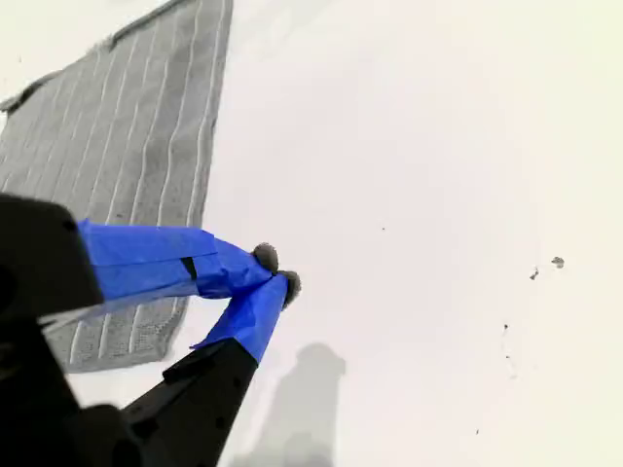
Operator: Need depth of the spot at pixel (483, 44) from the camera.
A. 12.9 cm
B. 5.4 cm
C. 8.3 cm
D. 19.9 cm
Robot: D.
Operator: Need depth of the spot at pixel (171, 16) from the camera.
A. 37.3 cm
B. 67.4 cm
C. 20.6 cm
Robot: A.
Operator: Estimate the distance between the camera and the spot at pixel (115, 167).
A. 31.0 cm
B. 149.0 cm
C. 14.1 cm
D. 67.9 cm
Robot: A.
